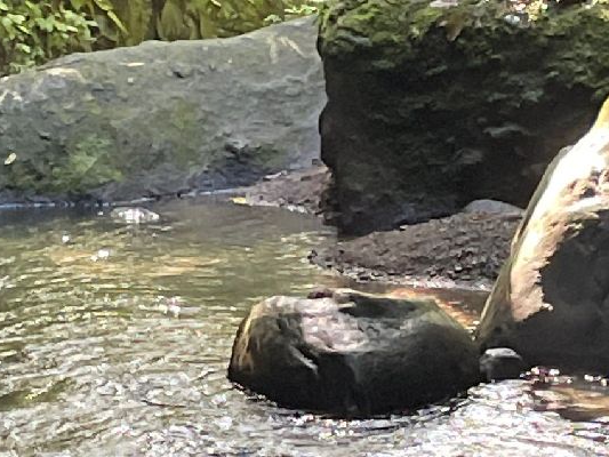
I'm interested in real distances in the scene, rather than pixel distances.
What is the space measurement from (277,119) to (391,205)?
130 inches

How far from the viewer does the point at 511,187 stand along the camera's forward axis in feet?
28.1

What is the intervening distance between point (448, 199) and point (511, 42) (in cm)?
85

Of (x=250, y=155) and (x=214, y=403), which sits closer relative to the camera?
(x=214, y=403)

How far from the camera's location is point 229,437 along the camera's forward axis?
4.45 meters

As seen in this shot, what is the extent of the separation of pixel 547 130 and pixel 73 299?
2716 millimetres

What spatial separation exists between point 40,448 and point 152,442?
0.28m

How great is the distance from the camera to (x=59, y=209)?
10.7 metres

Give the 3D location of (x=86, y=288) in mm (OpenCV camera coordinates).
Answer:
(-884, 243, 7093)

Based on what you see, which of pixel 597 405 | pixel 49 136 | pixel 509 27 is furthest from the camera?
pixel 49 136

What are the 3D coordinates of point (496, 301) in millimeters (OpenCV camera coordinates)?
(617, 233, 5614)

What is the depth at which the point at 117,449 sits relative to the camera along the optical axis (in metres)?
4.35

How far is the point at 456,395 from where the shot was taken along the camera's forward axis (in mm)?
4890

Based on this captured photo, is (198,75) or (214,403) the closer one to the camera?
(214,403)

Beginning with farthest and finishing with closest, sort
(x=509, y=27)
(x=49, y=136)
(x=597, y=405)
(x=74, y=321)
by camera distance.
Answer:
(x=49, y=136) > (x=509, y=27) > (x=74, y=321) > (x=597, y=405)

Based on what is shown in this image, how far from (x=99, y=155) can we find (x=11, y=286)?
427cm

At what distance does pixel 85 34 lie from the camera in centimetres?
1404

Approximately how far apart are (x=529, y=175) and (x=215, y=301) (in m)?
2.33

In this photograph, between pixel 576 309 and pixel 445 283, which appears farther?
pixel 445 283

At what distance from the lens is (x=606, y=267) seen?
17.3ft

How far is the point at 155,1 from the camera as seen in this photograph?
14.8 m

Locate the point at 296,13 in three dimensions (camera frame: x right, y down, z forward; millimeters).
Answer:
(-68, -1835, 14900)

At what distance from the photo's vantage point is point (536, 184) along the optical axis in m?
8.41
